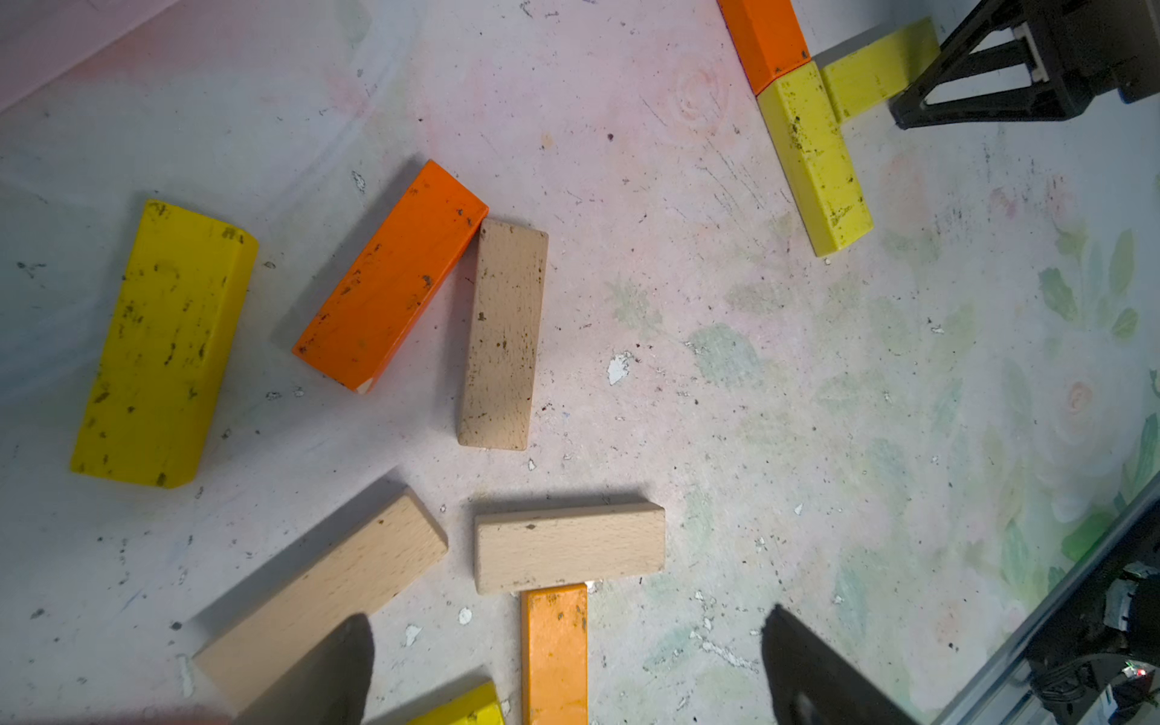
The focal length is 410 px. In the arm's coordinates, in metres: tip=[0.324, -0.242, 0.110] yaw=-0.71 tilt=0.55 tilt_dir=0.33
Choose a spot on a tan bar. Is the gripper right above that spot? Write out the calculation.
Tan bar: pixel (567, 547)
Going straight down, the gripper lands at: (508, 510)
Offset right in the picture ≈ 0.026 m
Offset up in the picture ≈ -0.018 m
Picture right, in the arm's axes = (cos(yaw), sin(yaw)) = (cos(-0.71), sin(-0.71)) = (0.758, -0.652)
Picture up, in the arm's axes = (-sin(yaw), cos(yaw)) = (0.652, 0.758)
Move = offset right × picture right + offset up × picture up = 0.026 × (0.758, -0.652) + (-0.018) × (0.652, 0.758) = (0.008, -0.031) m
Target = tip + move = (0.324, -0.242) + (0.008, -0.031) = (0.332, -0.273) m
Length of the move = √(0.008² + (-0.031)²) = 0.032 m
Lined up (within 0.02 m)? 0.032 ≥ 0.02, so no
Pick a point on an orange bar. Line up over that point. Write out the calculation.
Orange bar: pixel (554, 652)
Going straight down, the gripper lands at: (508, 510)
Offset right in the picture ≈ 0.020 m
Offset up in the picture ≈ -0.062 m
Picture right, in the arm's axes = (cos(yaw), sin(yaw)) = (cos(-0.71), sin(-0.71)) = (0.758, -0.652)
Picture up, in the arm's axes = (-sin(yaw), cos(yaw)) = (0.652, 0.758)
Move = offset right × picture right + offset up × picture up = 0.020 × (0.758, -0.652) + (-0.062) × (0.652, 0.758) = (-0.025, -0.060) m
Target = tip + move = (0.324, -0.242) + (-0.025, -0.060) = (0.299, -0.302) m
Length of the move = √((-0.025)² + (-0.060)²) = 0.065 m
Lined up before the move (within 0.02 m)? 0.065 ≥ 0.02, so no
